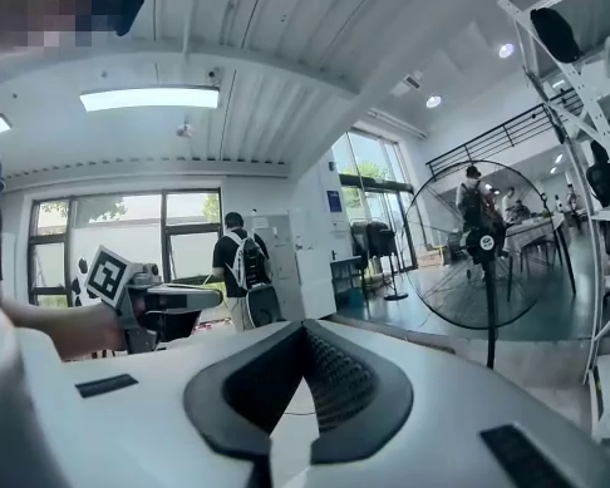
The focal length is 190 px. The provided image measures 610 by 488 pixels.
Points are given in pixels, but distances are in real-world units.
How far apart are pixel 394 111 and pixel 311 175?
14.350 ft

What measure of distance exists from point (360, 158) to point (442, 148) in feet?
11.454

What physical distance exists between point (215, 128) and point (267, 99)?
2.635ft

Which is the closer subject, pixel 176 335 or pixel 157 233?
pixel 176 335

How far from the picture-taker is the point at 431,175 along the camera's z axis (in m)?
6.149

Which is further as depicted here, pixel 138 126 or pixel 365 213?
pixel 365 213

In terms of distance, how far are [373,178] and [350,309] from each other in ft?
12.366

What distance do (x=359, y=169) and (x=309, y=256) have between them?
335.8 cm

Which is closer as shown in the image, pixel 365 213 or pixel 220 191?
pixel 220 191

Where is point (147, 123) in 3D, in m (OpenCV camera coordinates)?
(-1.903, -1.408, 1.609)

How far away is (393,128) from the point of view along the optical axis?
18.132ft

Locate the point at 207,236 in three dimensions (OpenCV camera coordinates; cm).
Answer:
(-162.5, -10.8, 296.5)

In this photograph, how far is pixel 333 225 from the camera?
3669mm

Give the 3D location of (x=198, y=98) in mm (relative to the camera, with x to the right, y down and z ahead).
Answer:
(-893, -1202, 1196)

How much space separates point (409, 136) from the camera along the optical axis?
19.862 ft

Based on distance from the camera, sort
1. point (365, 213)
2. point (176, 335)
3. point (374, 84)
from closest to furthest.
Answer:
point (176, 335), point (374, 84), point (365, 213)

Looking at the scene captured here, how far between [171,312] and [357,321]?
2.373 meters

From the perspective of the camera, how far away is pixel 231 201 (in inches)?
113.93

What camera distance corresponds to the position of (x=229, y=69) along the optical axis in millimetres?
1264

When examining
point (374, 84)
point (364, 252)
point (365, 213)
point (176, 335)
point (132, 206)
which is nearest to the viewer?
point (176, 335)

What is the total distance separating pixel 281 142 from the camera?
261.5 cm

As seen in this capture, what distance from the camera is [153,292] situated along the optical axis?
217 millimetres

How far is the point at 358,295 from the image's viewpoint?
296.8 cm
